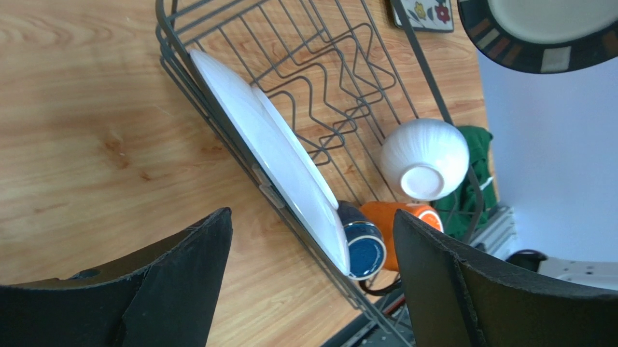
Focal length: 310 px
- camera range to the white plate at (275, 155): 6 in
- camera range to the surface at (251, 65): 14 in
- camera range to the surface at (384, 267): 15 in
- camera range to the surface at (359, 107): 18 in
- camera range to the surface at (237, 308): 13 in
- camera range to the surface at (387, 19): 20 in
